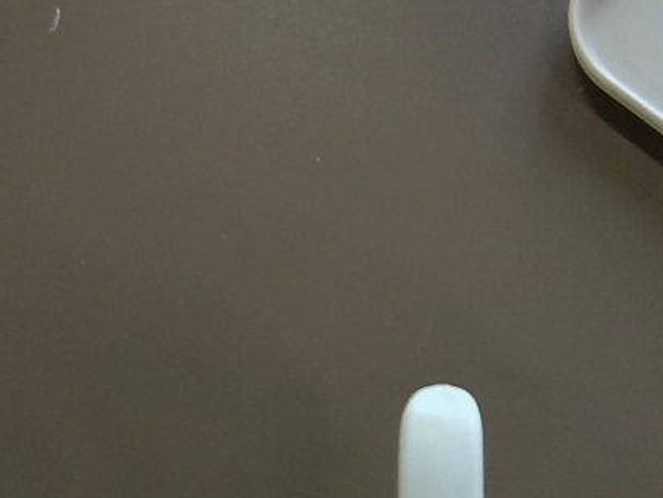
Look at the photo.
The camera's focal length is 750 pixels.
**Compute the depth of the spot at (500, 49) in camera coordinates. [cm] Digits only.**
27.2

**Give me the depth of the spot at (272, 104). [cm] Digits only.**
28.3

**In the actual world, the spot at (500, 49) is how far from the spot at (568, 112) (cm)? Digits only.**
3.5

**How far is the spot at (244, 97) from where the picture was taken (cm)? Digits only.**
28.6

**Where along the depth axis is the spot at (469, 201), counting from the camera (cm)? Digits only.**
26.0

